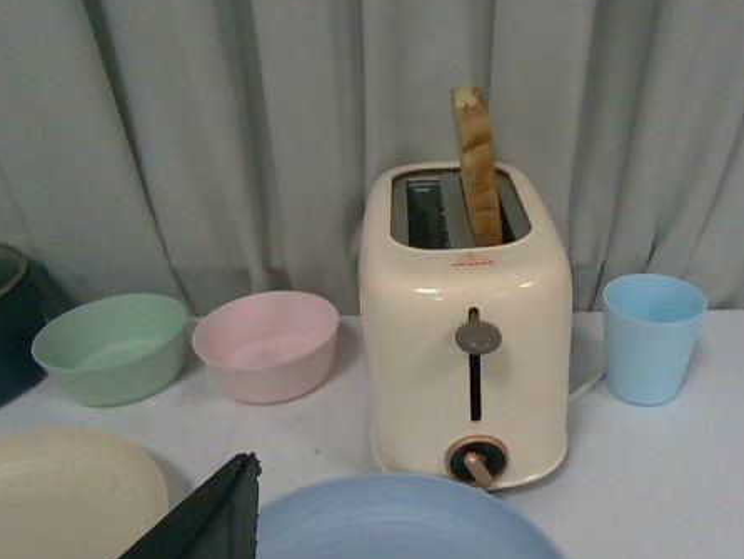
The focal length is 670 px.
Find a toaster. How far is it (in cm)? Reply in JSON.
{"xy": [466, 321], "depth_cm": 36.2}
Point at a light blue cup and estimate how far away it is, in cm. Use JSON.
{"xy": [639, 346], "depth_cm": 48.6}
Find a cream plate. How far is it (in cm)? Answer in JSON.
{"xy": [27, 513], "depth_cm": 42.7}
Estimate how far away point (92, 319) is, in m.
0.575
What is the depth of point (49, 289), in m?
0.611
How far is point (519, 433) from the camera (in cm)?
40.2
